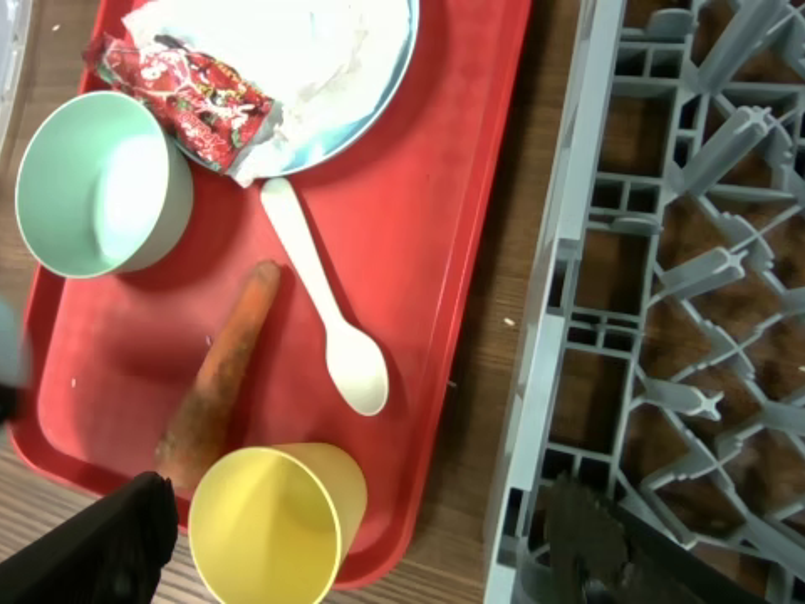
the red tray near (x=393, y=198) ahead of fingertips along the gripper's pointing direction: 0.25 meters
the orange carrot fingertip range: 0.24 meters
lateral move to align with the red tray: Right 0.02 meters
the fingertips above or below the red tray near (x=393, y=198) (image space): Below
